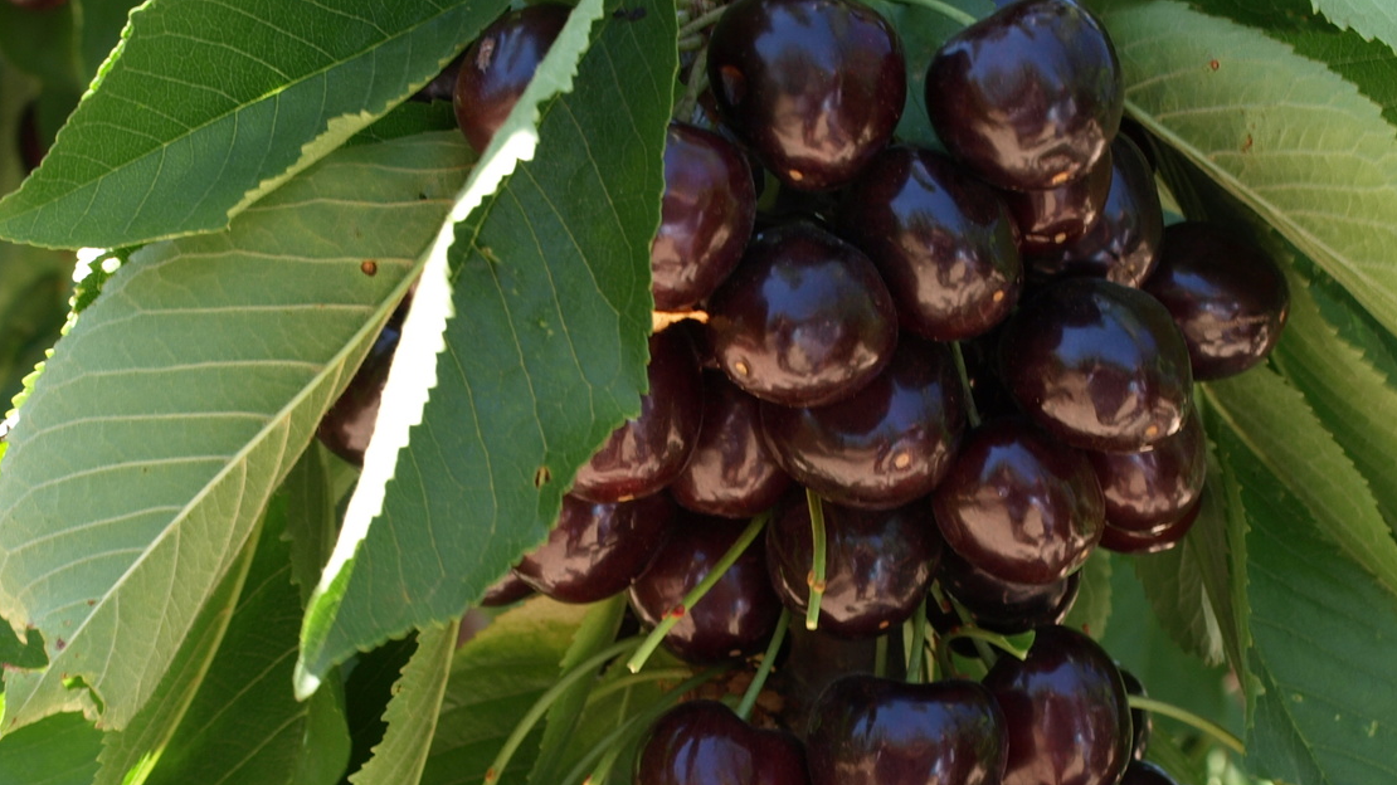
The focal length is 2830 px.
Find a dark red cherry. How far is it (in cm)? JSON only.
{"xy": [809, 82], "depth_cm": 38.3}
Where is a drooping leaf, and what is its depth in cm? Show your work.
Pixel: (201, 429)
Opposite edges: (15, 718), (412, 136)
Size in pixels = √((412 − 15)² + (718 − 136)²) = 705 px
True size ≈ 9.1 cm
Distance from the camera = focal length × true size / size in pixels = 2830 × 9.1 / 705 = 36.5 cm
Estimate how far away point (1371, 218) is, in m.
0.402
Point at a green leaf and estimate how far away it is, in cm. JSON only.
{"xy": [529, 306], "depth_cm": 35.8}
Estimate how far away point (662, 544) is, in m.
0.426
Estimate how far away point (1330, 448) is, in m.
0.447
